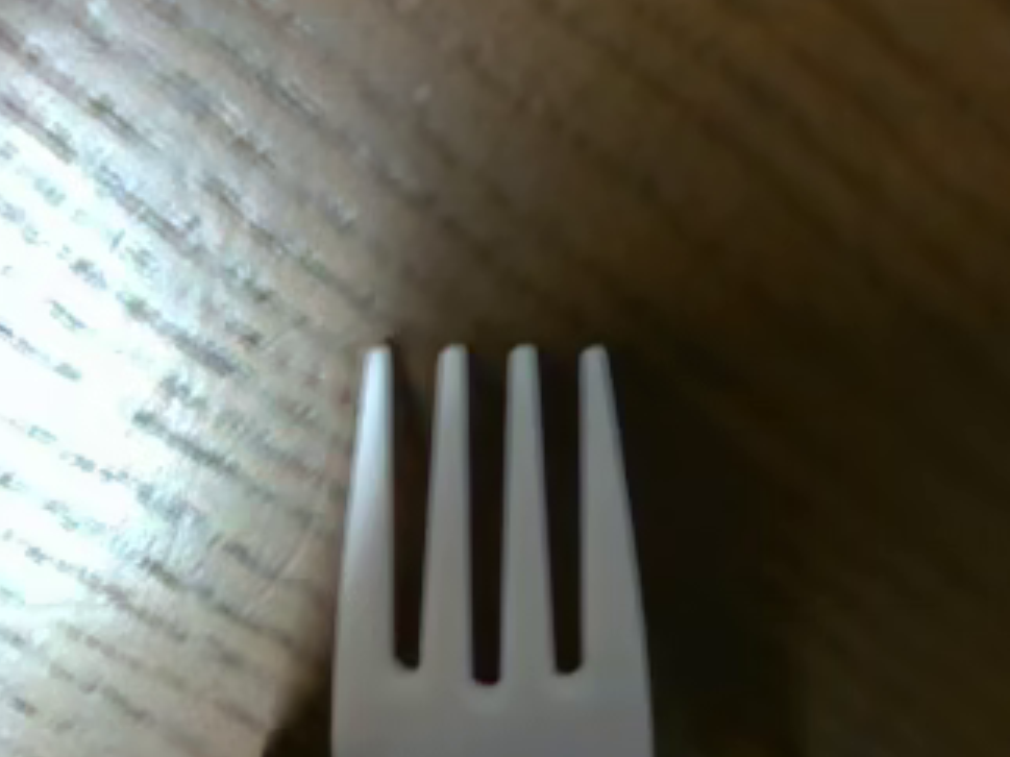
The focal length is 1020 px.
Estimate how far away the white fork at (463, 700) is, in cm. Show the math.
Real span ≈ 2.5 cm
Edge pixels: (333, 700), (648, 700)
Apparent span = 648 - 333 = 315 px
Depth = focal length * real span / apparent span = 1020 * 2.5 / 315 = 8.1 cm
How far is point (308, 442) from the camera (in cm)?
7.9
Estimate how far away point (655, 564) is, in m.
0.084
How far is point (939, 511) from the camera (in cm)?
8.0
